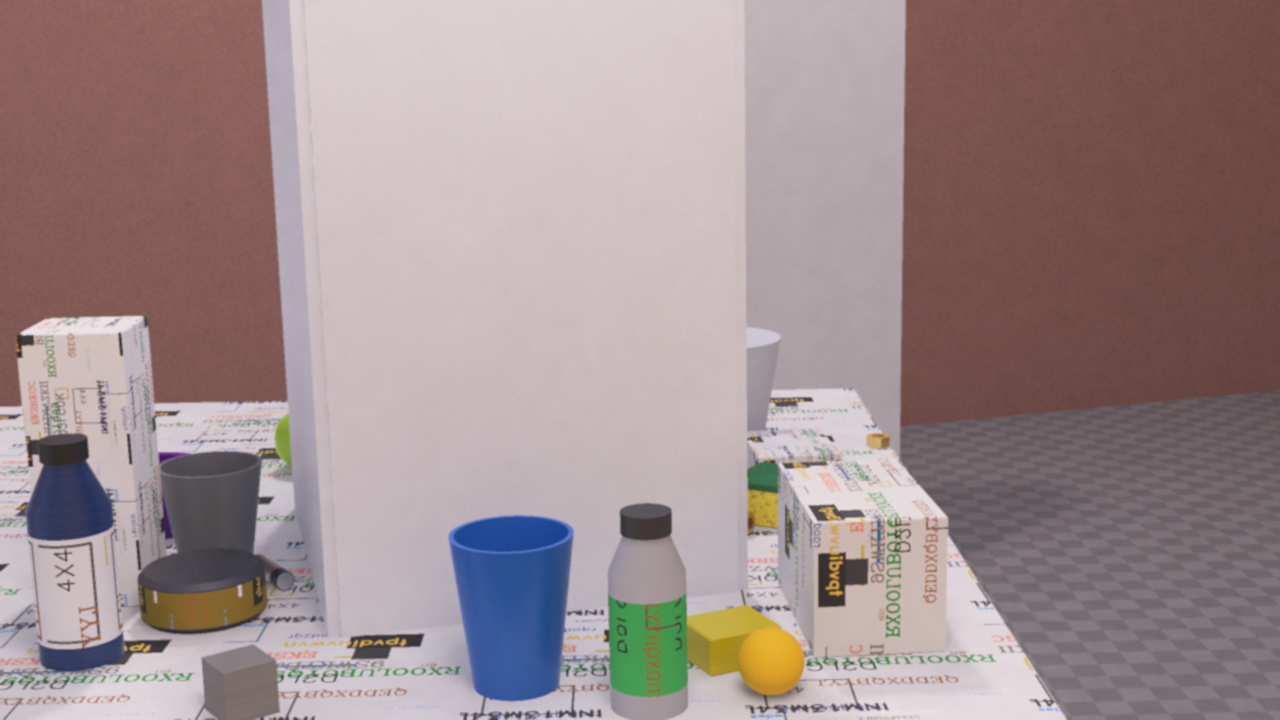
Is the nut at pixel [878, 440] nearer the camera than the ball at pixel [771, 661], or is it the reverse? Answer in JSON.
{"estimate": "ball"}
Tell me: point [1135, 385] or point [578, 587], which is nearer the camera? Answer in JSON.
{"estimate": "point [578, 587]"}
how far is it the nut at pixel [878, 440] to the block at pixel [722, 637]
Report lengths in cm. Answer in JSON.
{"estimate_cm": 56.0}
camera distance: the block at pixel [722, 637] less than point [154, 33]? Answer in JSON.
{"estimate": true}
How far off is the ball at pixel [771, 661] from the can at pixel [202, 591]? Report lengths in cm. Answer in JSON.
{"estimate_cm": 38.9}
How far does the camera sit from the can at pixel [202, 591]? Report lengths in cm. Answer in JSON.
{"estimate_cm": 108.8}
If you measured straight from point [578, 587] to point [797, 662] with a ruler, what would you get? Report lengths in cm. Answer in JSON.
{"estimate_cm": 20.9}
